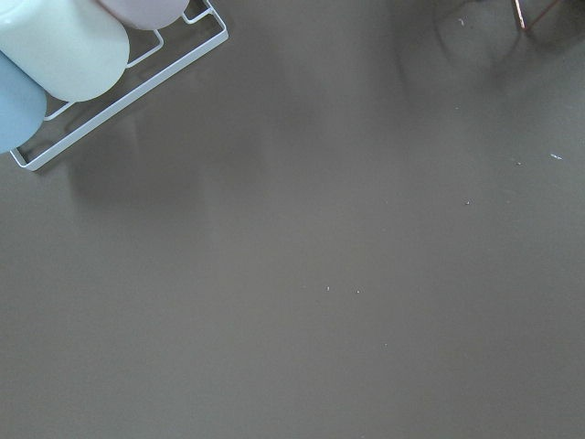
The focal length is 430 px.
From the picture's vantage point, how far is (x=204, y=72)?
0.407 meters

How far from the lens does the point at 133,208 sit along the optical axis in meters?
0.392

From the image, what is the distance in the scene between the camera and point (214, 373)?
375 millimetres

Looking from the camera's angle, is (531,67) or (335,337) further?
(531,67)

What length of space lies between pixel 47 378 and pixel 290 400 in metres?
0.215

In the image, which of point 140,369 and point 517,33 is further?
point 517,33

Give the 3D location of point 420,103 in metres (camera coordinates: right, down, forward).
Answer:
(0.120, -0.112, 0.403)

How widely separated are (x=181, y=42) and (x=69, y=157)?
0.152m

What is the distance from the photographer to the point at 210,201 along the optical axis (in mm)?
393

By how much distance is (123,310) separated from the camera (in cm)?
38.2

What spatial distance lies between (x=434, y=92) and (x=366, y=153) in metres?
0.089

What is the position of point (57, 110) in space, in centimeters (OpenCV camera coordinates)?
(-22.2, -10.5, 40.0)

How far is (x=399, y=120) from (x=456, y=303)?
17.6cm

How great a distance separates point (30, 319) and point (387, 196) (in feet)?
1.121

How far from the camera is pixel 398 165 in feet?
1.300

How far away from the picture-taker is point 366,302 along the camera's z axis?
15.04 inches

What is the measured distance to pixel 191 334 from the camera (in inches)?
14.92

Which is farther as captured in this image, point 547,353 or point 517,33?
point 517,33

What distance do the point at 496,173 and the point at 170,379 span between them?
350 millimetres

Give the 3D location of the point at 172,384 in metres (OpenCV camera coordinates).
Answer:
(-0.106, 0.143, 0.374)

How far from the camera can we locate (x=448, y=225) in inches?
15.35
